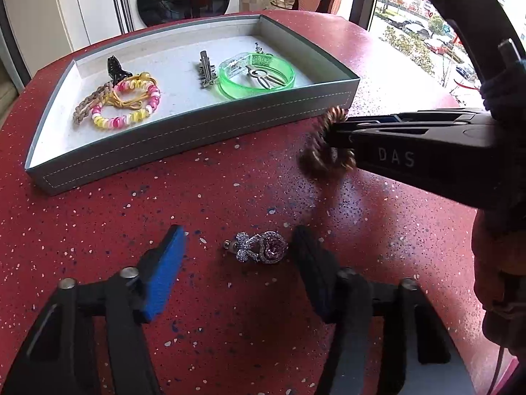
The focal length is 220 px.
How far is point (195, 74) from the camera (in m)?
0.23
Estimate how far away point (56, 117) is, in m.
0.17
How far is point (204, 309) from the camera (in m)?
0.10
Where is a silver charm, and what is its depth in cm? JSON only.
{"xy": [272, 246], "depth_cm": 11.7}
